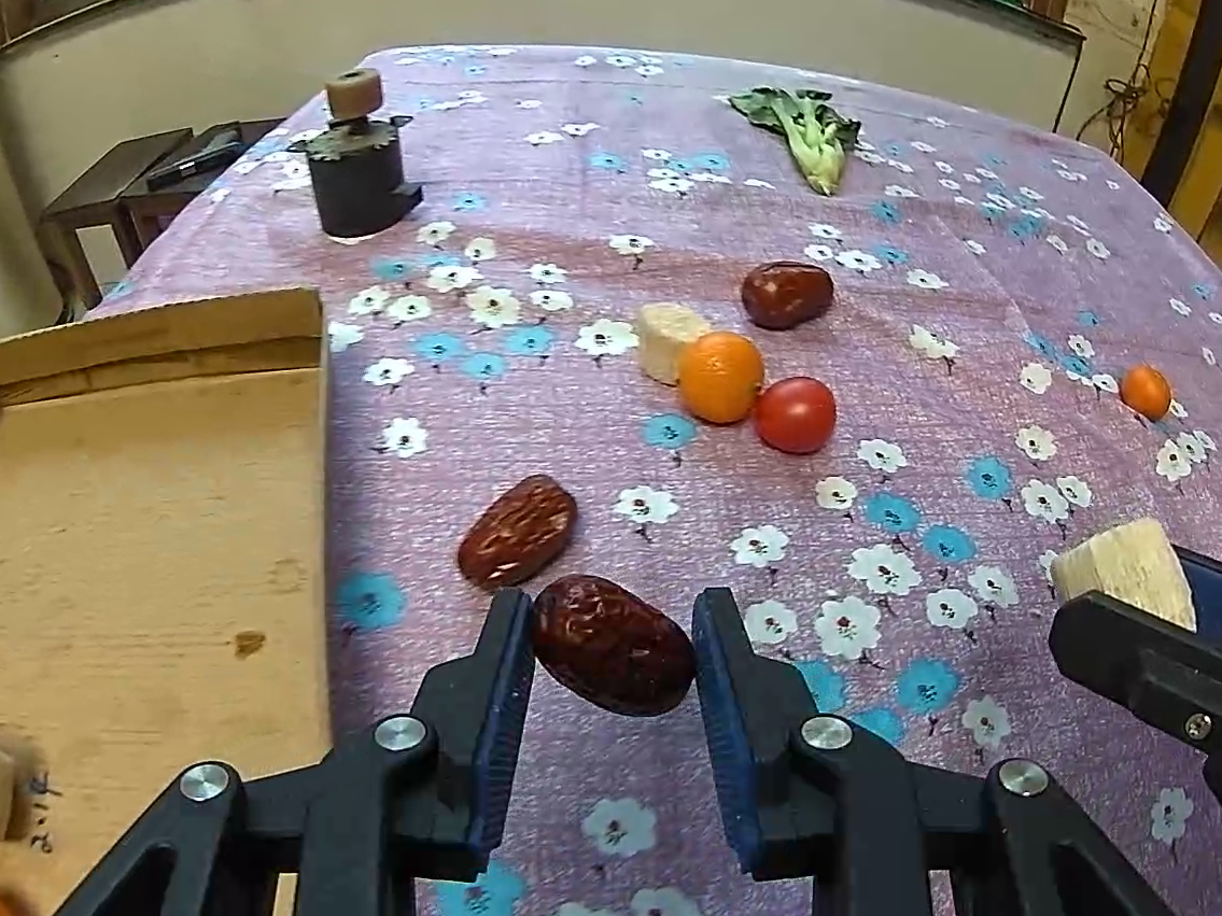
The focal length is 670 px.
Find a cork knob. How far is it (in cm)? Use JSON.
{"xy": [353, 96], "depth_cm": 31.8}
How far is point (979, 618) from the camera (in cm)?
20.8
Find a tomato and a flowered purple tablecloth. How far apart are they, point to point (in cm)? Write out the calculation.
Tomato: pixel (796, 412), depth ≈ 24.7 cm
Flowered purple tablecloth: pixel (968, 291), depth ≈ 34.8 cm
Offset in the image plane ≈ 16.2 cm
Depth offset = 34.8 - 24.7 = 10.1 cm
Straight-line distance = √(offset in the image plane² + depth offset²) = √(16.2² + 10.1²) = 19.1 cm
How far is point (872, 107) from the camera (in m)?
0.578
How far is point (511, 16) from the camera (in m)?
1.124
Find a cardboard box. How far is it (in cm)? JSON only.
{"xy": [107, 506], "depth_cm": 20.8}
